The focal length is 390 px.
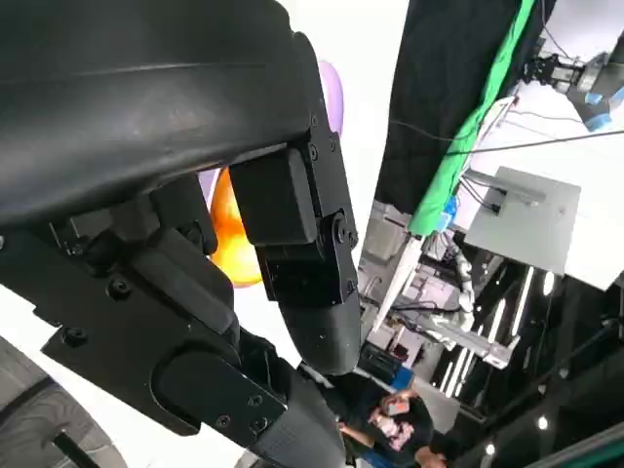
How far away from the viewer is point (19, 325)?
18.8 cm

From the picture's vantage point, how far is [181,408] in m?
0.083

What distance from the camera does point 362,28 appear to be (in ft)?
1.235

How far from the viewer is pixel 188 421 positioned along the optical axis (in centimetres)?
8.4
